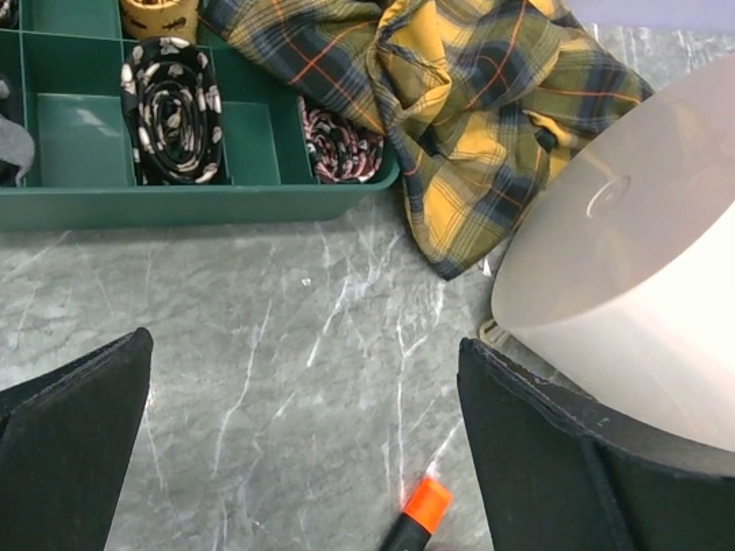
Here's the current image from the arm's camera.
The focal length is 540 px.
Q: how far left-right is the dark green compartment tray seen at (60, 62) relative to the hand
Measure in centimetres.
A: Left 17.7 centimetres
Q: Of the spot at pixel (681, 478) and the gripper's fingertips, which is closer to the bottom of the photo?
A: The spot at pixel (681, 478)
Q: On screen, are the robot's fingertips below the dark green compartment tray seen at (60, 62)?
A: Yes
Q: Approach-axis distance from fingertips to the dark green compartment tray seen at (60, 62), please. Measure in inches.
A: 10.3 inches
